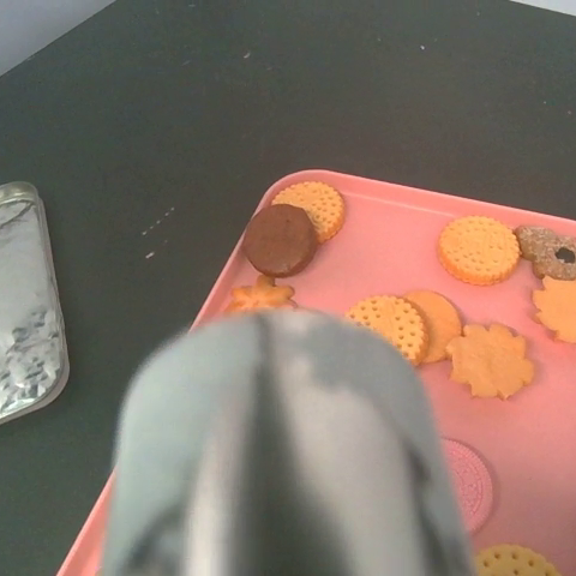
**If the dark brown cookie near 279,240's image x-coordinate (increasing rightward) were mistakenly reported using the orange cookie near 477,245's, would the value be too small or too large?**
Too large

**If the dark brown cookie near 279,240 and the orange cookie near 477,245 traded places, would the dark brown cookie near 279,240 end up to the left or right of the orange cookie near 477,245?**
Right

